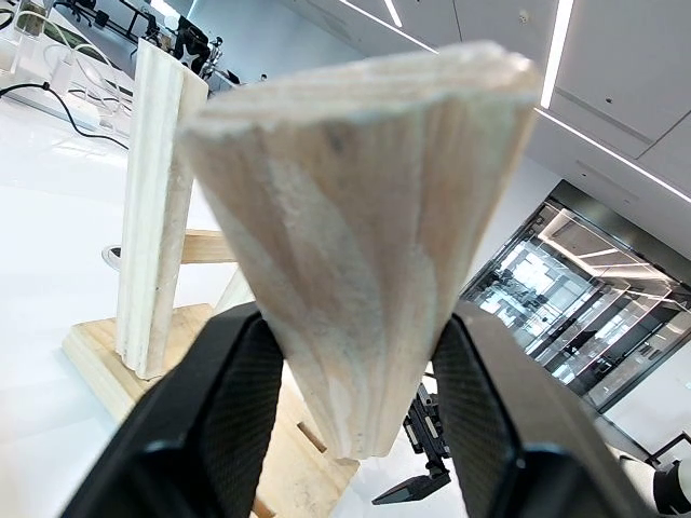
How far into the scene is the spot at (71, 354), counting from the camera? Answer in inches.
9.9 inches.

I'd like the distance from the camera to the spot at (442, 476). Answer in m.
0.307 meters.

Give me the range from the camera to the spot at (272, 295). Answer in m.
0.067 meters.

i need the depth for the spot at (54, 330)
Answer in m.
0.266 meters.

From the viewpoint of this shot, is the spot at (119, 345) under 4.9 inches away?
No.

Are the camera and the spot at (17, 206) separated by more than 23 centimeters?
Yes.

